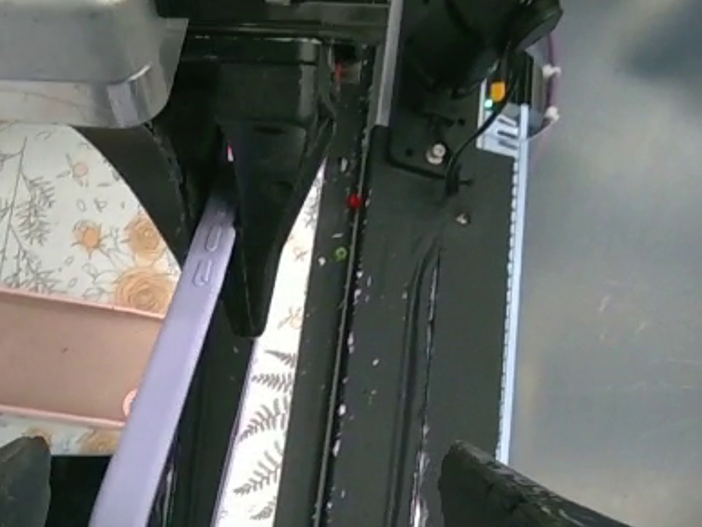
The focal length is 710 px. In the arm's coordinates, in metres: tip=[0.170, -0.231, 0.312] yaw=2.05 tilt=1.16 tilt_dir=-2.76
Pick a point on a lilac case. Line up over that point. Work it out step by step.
Lilac case: pixel (123, 509)
Where the gripper would land: (201, 484)
Error right in the picture ≈ -0.024 m
Error up in the picture ≈ -0.011 m
Picture right, in the arm's axes = (cos(yaw), sin(yaw)) = (cos(2.05), sin(2.05)) = (-0.461, 0.887)
Picture up, in the arm's axes = (-sin(yaw), cos(yaw)) = (-0.887, -0.461)
Move = error right * picture right + error up * picture up = -0.024 * (-0.461, 0.887) + (-0.011) * (-0.887, -0.461) = (0.021, -0.016) m
Target = tip + move = (0.170, -0.231) + (0.021, -0.016) = (0.191, -0.247) m
Distance to move = sqrt(0.021^2 + (-0.016)^2) = 0.026 m
Already lined up (within 0.02 m)? 0.026 >= 0.02, so no
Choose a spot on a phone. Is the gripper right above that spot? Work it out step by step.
Phone: pixel (75, 477)
Where the gripper would land: (201, 484)
Error right in the picture ≈ -0.036 m
Error up in the picture ≈ 0.031 m
Picture right, in the arm's axes = (cos(yaw), sin(yaw)) = (cos(2.05), sin(2.05)) = (-0.461, 0.887)
Picture up, in the arm's axes = (-sin(yaw), cos(yaw)) = (-0.887, -0.461)
Move = error right * picture right + error up * picture up = -0.036 * (-0.461, 0.887) + 0.031 * (-0.887, -0.461) = (-0.011, -0.046) m
Target = tip + move = (0.170, -0.231) + (-0.011, -0.046) = (0.159, -0.277) m
Distance to move = sqrt((-0.011)^2 + (-0.046)^2) = 0.047 m
Lined up (within 0.02 m)? 0.047 >= 0.02, so no
